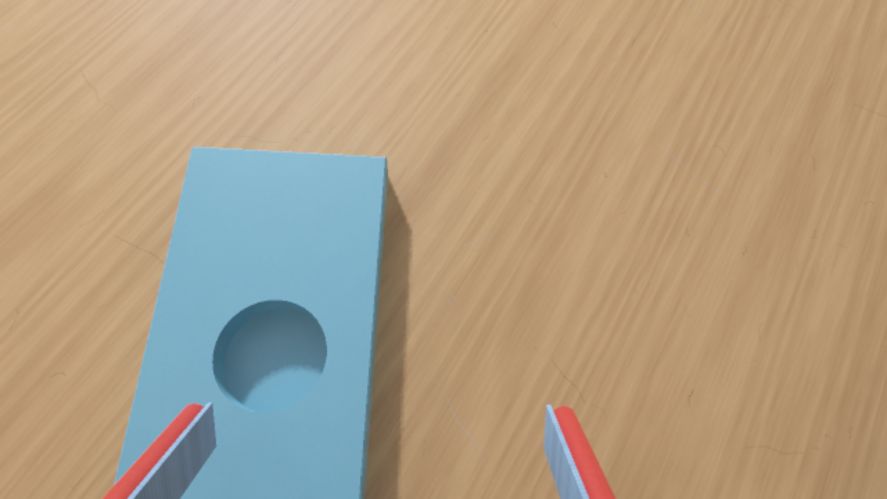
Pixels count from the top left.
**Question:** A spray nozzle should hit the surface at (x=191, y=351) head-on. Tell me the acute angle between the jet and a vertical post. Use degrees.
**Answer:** 0

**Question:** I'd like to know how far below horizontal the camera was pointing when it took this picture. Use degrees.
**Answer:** 69

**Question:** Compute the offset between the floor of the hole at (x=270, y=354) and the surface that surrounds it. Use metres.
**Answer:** 0.01

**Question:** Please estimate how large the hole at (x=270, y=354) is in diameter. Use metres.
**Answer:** 0.03

